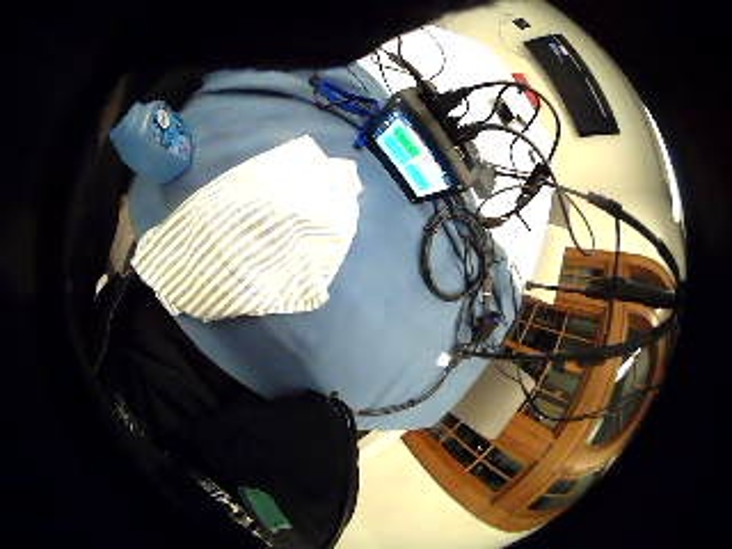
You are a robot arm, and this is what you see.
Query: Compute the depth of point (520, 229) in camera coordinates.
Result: That's 14.7 inches.
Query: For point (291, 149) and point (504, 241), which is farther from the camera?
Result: Point (504, 241) is further away.
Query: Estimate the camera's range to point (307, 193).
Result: About 7.3 inches.
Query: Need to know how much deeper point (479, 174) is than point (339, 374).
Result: 2.2 inches more distance.
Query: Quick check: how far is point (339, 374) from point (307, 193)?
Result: Looks like 10.1 inches.
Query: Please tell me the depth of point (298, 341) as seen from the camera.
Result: Looks like 8.3 inches.
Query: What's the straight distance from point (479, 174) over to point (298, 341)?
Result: About 17.2 inches apart.
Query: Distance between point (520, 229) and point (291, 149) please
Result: They're about 21.5 inches apart.
